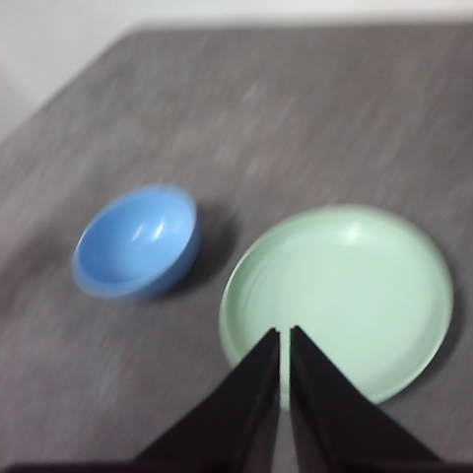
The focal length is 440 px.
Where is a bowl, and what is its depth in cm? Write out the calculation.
Pixel: (137, 242)
Edge pixels: (77, 244), (200, 239)
Size in pixels = √((200 - 77)² + (244 - 239)²) = 123 px
Physical size ≈ 13.5 cm
Depth = focal length · physical size / size in pixels = 440 · 13.5 / 123 = 48.3 cm
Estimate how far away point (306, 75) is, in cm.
64.3
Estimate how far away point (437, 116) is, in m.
0.519
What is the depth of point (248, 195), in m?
0.526
